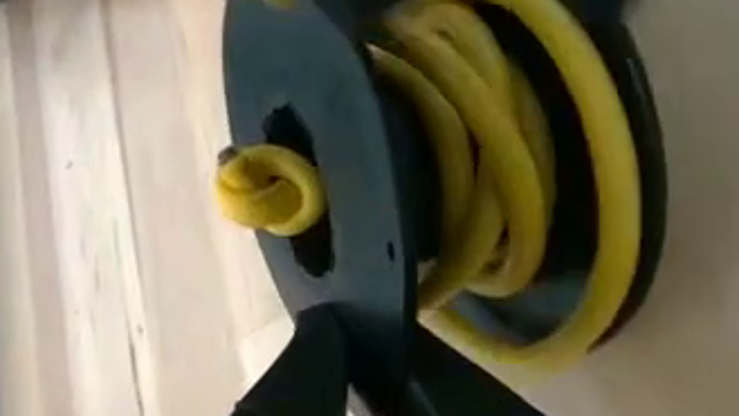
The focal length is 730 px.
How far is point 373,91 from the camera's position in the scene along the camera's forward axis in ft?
0.282

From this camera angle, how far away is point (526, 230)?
108 mm

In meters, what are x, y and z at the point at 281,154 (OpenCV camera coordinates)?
(-0.013, -0.008, 0.107)

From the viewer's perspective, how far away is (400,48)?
0.108 metres

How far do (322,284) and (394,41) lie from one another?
37mm

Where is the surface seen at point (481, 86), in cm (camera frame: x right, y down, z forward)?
(1.6, -1.7, 10.5)

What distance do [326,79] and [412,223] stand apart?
0.88 inches

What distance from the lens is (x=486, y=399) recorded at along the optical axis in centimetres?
7.6

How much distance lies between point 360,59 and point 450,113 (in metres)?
0.021

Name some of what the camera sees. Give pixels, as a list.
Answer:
- yellow cord [531, 145]

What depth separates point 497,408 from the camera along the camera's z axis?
2.91 inches

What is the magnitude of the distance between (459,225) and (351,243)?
1.8cm

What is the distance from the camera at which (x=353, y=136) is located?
0.091m

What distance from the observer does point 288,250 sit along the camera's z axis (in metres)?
0.114

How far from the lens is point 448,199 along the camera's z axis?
0.104 m
